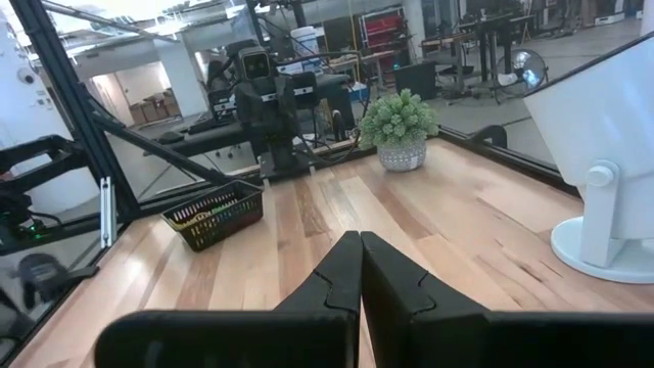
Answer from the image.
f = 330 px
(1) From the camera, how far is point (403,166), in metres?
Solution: 0.624
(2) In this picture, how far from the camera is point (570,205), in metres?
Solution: 0.418
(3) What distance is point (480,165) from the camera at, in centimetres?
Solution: 59.2
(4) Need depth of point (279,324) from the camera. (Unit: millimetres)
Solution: 35
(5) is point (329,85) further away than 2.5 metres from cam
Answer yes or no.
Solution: No
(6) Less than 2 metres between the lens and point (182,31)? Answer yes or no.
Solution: No
